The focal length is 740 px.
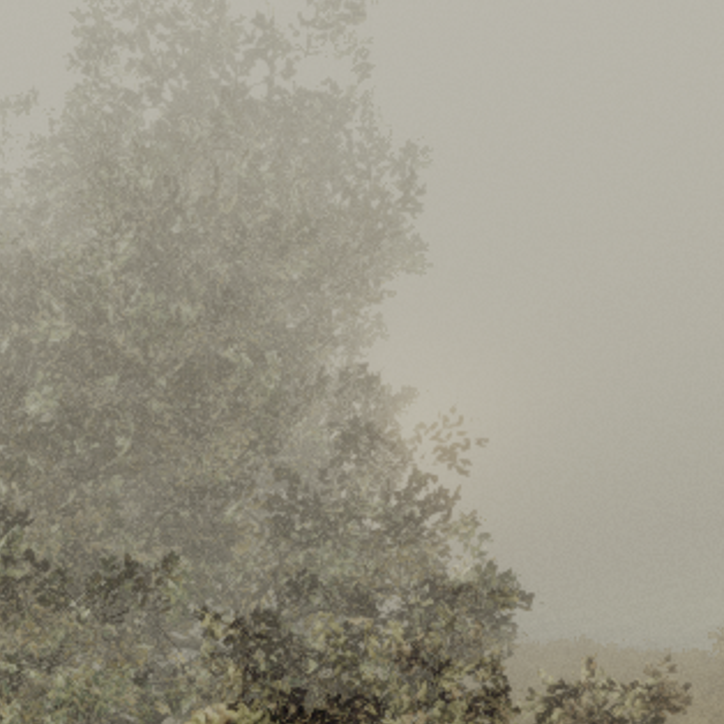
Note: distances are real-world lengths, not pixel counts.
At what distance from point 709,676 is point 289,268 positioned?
15.9 meters

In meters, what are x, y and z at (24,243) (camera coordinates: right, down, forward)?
(-7.49, -2.58, 15.88)

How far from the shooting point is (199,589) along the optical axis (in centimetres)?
1276

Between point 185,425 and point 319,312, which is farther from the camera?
point 319,312

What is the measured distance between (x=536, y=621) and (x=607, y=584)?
13.0 m

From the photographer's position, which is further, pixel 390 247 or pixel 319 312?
pixel 390 247

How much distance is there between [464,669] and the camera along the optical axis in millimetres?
7992

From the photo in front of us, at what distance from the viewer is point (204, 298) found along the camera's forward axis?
11.4 meters

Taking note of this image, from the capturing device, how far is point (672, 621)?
3245 centimetres

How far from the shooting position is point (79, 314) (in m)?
9.87

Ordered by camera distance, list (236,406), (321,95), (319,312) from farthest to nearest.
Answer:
(321,95)
(319,312)
(236,406)

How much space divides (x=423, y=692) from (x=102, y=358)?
239 inches

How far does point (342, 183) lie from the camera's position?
1518 centimetres

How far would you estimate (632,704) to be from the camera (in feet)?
35.7

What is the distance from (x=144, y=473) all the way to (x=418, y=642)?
22.5ft

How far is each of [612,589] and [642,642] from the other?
20.3m

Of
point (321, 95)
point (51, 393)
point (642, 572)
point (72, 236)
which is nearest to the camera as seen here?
point (51, 393)

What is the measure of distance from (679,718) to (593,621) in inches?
761

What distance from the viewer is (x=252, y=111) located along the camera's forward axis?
46.4 ft

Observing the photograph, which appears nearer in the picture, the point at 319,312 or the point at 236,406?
the point at 236,406
